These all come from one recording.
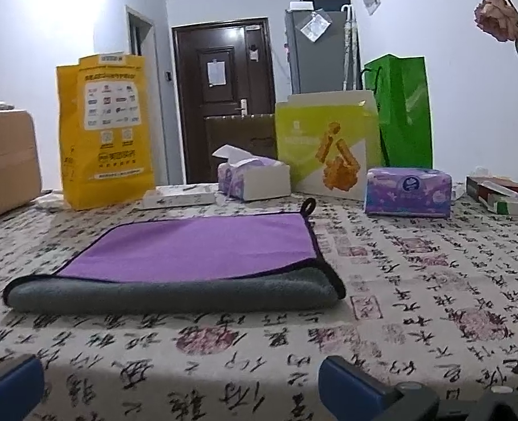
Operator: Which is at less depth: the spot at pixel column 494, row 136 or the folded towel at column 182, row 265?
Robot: The folded towel at column 182, row 265, by the look of it.
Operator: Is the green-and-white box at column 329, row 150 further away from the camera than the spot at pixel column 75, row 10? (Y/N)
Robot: N
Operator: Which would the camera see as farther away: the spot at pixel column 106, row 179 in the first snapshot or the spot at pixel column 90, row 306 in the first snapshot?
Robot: The spot at pixel column 106, row 179 in the first snapshot is the farther one.
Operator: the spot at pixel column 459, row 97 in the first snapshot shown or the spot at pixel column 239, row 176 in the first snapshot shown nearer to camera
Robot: The nearer one is the spot at pixel column 239, row 176 in the first snapshot shown.
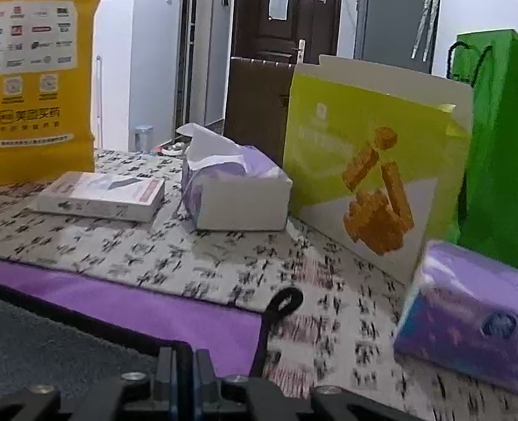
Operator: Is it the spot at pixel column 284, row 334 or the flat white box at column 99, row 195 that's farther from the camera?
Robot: The flat white box at column 99, row 195 is farther.
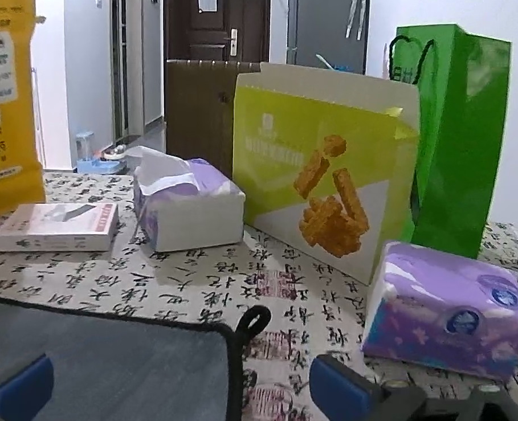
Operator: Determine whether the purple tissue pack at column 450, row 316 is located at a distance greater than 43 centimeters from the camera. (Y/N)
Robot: N
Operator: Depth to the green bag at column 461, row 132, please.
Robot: 40.4 centimeters from the camera.
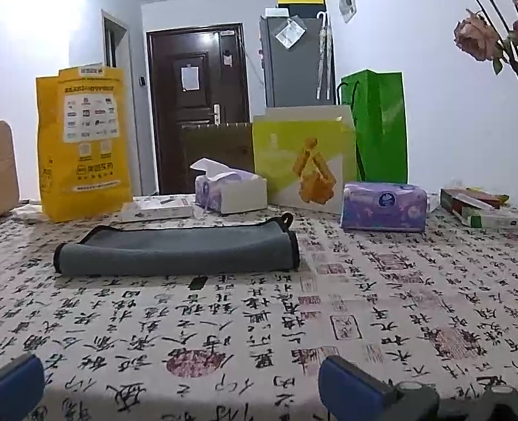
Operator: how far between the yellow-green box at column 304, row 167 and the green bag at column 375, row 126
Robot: ~16.0 centimeters
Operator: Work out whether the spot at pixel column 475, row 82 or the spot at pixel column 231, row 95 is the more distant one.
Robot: The spot at pixel column 231, row 95, I'd say.
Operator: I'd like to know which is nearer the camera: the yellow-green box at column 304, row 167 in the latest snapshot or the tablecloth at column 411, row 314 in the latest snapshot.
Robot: the tablecloth
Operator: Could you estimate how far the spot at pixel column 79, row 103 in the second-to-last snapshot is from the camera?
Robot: That's 276.4 centimeters.
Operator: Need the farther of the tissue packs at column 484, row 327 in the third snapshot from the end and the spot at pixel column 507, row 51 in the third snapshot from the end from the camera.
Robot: I think the spot at pixel column 507, row 51 in the third snapshot from the end.
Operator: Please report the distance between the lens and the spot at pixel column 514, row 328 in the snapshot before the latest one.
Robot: Around 26.4 centimeters.
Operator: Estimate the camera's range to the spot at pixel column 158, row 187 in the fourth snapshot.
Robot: 511.9 centimeters, roughly.
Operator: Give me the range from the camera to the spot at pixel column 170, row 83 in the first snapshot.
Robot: The spot at pixel column 170, row 83 in the first snapshot sits about 485.4 centimeters away.
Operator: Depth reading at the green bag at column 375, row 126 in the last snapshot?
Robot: The camera is 77.8 centimeters from the green bag at column 375, row 126 in the last snapshot.
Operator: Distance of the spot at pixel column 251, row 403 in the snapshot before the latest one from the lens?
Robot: Around 25.8 centimeters.
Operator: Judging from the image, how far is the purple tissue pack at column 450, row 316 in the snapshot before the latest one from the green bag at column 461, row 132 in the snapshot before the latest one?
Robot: Somewhere around 21.4 centimeters.
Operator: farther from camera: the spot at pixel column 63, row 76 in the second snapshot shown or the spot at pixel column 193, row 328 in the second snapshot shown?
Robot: The spot at pixel column 63, row 76 in the second snapshot shown is further.
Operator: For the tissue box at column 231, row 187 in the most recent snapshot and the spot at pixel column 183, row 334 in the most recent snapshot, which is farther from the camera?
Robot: Farther: the tissue box at column 231, row 187 in the most recent snapshot
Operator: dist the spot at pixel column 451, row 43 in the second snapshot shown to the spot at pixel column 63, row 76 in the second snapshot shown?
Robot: ~235.3 centimeters
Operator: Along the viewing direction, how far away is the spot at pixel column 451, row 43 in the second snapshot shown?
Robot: 218.2 centimeters or so.
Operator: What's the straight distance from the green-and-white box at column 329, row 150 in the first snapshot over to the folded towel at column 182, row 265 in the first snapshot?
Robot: Roughly 42.4 centimeters.
